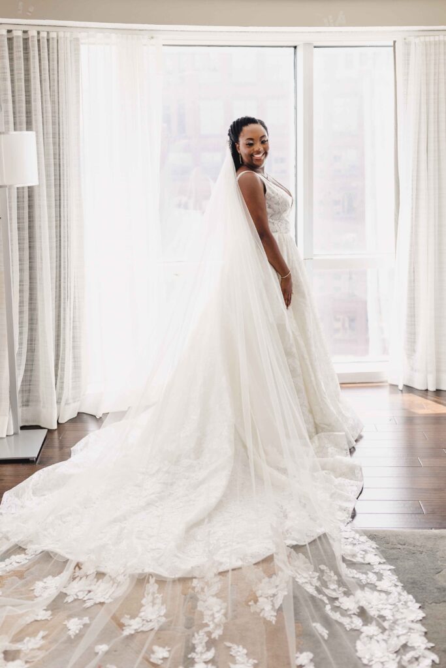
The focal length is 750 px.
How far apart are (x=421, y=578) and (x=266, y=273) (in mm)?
1568

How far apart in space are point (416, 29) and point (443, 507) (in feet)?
10.5

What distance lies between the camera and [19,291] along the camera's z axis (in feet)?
14.9

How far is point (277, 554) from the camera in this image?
2604 mm

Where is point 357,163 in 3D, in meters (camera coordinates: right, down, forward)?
(0.96, -1.22, 5.36)

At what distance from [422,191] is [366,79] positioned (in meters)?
0.92

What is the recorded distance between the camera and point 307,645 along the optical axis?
2217mm

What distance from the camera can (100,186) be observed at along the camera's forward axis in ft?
15.6

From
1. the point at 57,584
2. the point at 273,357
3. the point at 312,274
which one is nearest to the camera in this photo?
the point at 57,584

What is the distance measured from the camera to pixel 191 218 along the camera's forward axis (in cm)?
514

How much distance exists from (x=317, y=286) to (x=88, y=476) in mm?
2837

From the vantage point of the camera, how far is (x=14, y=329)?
4.45 metres

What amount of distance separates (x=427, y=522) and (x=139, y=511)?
46.8 inches

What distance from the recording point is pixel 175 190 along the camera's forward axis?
515 centimetres

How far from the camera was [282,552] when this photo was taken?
260cm

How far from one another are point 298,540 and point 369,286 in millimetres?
3048

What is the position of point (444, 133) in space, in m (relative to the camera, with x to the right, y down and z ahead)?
(1.46, -1.33, 4.98)

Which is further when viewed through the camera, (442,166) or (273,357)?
(442,166)

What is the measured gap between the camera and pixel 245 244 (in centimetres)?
349

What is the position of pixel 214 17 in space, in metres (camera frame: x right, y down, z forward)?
(-0.05, -1.94, 4.62)

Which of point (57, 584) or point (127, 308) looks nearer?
point (57, 584)

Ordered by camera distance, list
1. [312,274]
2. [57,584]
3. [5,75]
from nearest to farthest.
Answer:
1. [57,584]
2. [5,75]
3. [312,274]
